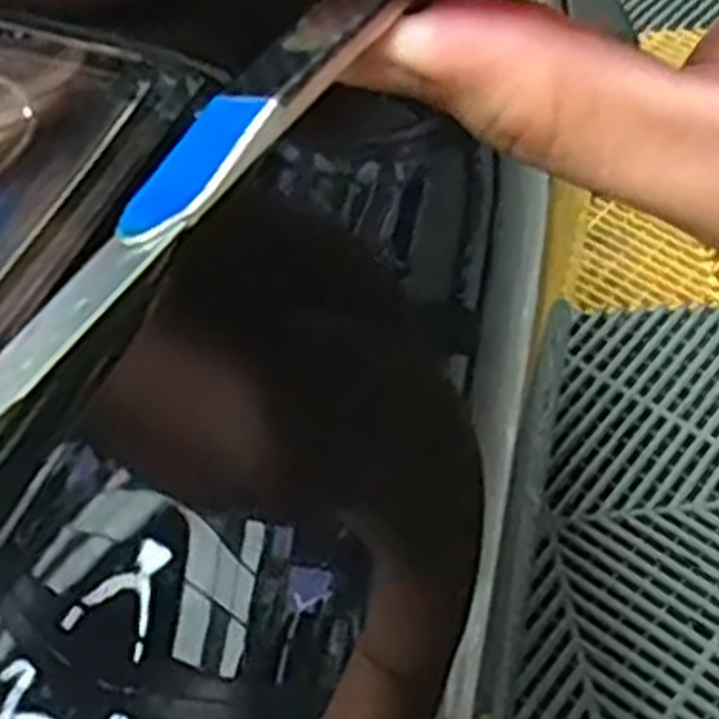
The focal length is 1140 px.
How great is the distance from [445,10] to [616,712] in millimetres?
656

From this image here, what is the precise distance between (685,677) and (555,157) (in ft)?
2.154

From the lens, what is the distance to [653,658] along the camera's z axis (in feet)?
2.460

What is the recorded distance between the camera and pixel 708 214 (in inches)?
6.29

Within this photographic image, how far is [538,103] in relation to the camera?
0.504 ft

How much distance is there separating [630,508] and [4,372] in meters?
0.754

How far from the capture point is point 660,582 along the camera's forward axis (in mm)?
792

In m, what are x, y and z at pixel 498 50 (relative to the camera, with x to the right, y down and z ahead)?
(0.019, -0.042, 0.152)

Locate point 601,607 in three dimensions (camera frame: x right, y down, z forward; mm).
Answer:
(166, 170, 777)

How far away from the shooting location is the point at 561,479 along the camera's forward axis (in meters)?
0.848

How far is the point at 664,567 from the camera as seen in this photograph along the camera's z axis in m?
0.800

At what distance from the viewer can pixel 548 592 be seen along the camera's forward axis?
0.785 metres

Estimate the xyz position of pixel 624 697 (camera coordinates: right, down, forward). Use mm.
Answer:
(172, 218, 734)

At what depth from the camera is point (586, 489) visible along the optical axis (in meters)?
0.844

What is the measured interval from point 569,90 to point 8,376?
83 millimetres

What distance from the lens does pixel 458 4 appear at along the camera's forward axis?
0.503 ft

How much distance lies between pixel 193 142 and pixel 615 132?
0.193ft
